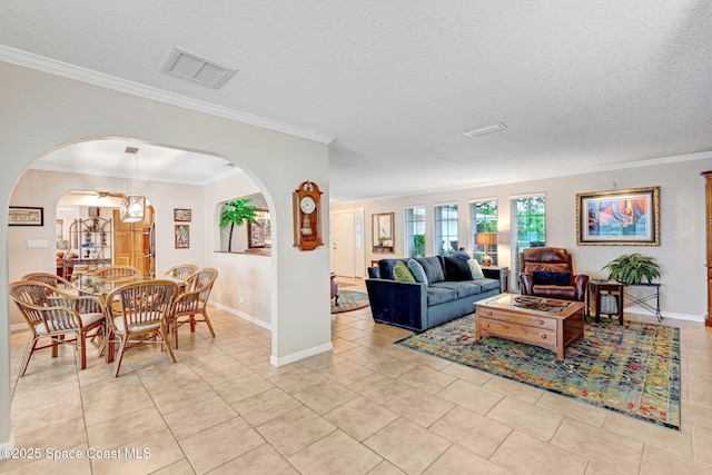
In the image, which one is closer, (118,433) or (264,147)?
(118,433)

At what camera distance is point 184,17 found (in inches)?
67.7

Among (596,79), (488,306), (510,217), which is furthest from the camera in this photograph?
(510,217)

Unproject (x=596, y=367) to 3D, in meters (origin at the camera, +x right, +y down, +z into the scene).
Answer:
(2.27, 1.23, 3.11)

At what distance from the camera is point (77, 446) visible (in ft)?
6.78

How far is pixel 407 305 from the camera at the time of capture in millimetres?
4488

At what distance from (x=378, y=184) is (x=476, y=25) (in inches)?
207

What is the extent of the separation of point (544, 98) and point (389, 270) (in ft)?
9.49

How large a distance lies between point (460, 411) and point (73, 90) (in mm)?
3522

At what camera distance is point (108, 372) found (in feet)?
10.4

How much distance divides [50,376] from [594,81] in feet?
17.3

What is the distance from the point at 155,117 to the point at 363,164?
3.08 metres

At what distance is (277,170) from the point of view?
3.36 m

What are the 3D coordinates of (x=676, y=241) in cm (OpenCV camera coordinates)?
(477, 7, 491)

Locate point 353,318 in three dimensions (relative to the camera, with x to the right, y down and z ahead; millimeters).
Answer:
(-43, 1265, 5141)

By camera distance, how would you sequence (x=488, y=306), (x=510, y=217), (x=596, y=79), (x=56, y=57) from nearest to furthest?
(x=56, y=57), (x=596, y=79), (x=488, y=306), (x=510, y=217)

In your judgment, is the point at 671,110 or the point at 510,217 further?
the point at 510,217

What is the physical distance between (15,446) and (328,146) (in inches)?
144

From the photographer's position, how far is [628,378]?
2.86 meters

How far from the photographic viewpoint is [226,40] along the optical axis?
192 cm

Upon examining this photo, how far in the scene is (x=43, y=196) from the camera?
4.99 metres

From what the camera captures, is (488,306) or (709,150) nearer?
(488,306)

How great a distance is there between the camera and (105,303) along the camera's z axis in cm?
322
